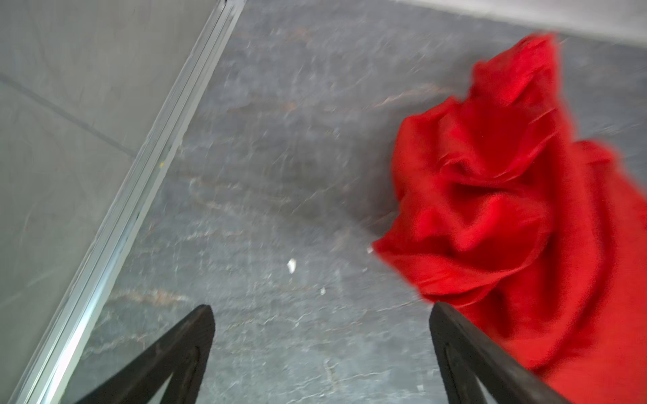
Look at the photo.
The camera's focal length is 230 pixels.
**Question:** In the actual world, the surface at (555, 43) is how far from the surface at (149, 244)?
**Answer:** I'd say 49.0 cm.

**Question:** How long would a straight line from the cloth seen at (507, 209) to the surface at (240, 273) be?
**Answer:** Around 20.4 cm.

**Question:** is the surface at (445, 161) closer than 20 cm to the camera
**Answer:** Yes.

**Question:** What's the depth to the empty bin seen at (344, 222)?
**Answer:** I can't tell, because I don't see any empty bin.

